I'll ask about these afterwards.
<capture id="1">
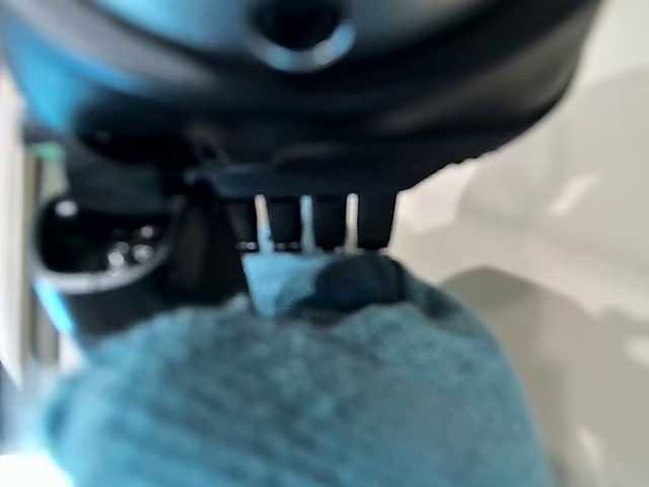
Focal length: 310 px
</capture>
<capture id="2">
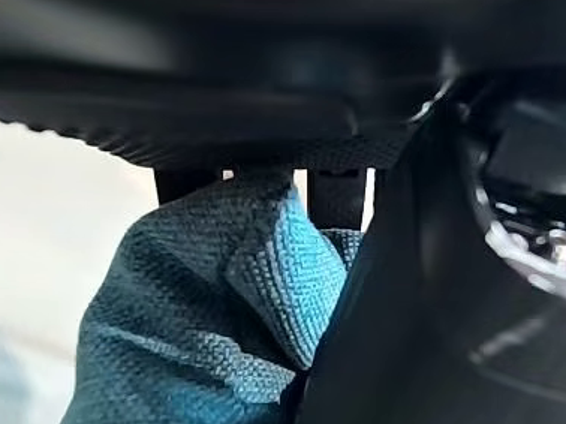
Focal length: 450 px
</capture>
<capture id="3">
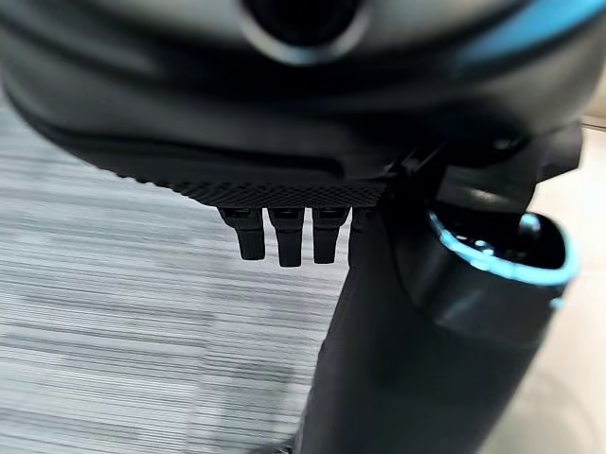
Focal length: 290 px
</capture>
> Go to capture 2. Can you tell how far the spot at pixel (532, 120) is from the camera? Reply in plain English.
The spot at pixel (532, 120) sits about 2.1 inches away.
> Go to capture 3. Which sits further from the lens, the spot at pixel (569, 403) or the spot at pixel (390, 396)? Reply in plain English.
The spot at pixel (569, 403) is farther.
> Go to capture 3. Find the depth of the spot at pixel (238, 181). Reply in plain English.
Estimated at 2.6 inches.
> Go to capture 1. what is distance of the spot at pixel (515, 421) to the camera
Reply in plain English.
That's 3.4 inches.
